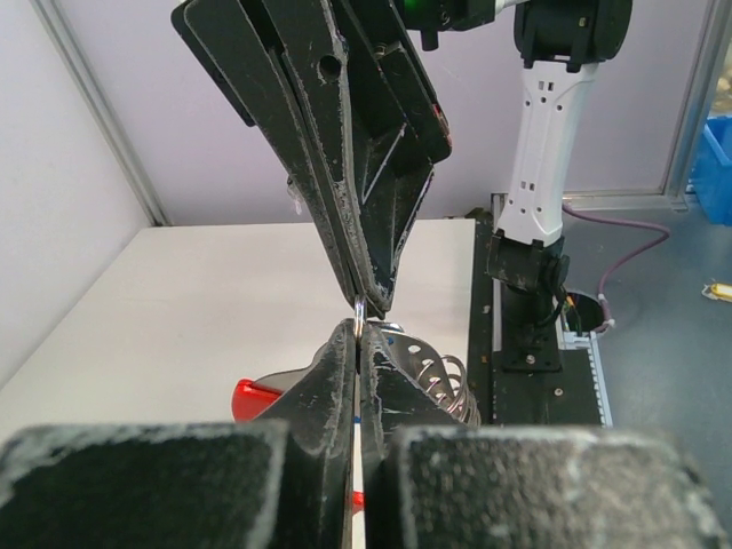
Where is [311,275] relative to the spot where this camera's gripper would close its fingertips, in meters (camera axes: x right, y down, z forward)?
(-0.090, -0.017, 0.688)

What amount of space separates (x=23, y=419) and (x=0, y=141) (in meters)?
0.427

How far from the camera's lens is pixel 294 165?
16.5 centimetres

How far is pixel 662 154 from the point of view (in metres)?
0.810

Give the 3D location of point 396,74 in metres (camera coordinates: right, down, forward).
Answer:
(0.011, -0.076, 0.186)

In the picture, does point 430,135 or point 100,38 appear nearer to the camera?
point 430,135

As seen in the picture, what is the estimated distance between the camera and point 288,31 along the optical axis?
155 mm

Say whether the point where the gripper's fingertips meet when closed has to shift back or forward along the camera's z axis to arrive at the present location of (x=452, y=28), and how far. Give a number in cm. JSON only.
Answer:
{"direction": "forward", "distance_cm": 13.5}

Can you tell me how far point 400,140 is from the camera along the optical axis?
19.6cm

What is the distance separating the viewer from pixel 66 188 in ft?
2.880

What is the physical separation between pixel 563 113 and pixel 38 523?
21.12 inches

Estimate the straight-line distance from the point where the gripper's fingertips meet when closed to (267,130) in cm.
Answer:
7.6

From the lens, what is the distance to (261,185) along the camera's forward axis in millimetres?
1003

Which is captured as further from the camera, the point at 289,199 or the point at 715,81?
the point at 289,199

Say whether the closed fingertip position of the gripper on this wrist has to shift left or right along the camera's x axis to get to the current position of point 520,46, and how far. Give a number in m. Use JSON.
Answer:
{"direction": "right", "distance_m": 0.154}

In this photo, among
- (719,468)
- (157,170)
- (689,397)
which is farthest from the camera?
(157,170)

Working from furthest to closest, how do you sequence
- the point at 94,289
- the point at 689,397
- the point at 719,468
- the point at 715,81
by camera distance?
the point at 94,289
the point at 715,81
the point at 689,397
the point at 719,468

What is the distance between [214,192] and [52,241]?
31.8 cm

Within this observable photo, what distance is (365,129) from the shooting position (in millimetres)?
192

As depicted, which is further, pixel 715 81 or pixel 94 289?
pixel 94 289

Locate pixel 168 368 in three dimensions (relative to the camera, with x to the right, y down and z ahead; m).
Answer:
(-0.294, 0.140, 0.727)

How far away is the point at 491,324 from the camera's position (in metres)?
0.691

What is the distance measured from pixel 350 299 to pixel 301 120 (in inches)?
2.41

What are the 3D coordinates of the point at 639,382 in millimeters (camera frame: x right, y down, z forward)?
(322, 127, 575)

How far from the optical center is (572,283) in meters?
0.718

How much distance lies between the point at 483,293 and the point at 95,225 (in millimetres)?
736

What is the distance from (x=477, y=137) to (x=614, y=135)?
8.66 inches
